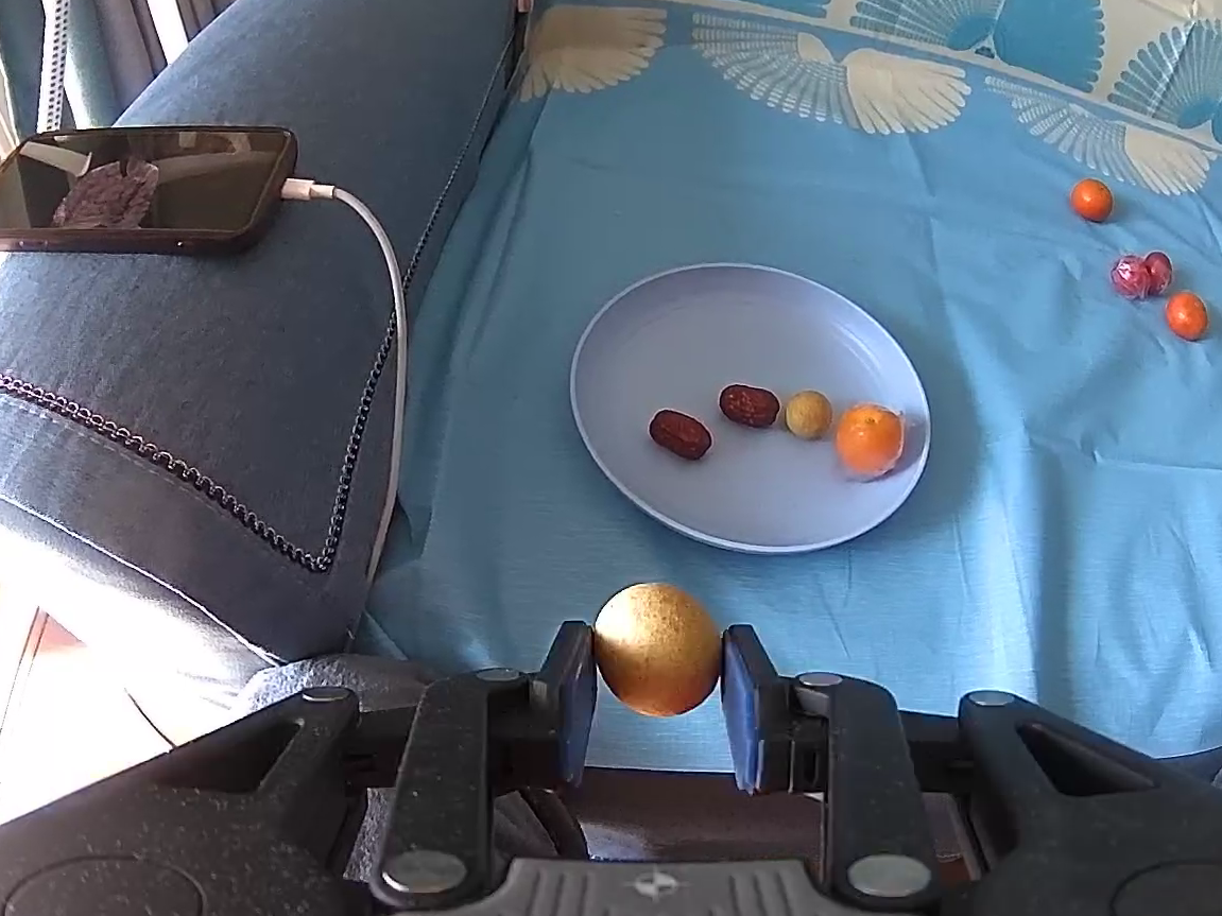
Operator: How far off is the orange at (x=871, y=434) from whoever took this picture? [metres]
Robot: 0.402 metres
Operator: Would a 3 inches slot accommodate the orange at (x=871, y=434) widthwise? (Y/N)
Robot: Y
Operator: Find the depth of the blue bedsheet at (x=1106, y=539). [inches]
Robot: 16.2 inches
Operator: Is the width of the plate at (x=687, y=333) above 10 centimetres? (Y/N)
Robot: Y
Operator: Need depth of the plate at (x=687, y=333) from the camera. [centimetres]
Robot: 46.2 centimetres
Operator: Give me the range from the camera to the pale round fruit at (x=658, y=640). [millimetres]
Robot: 139 millimetres
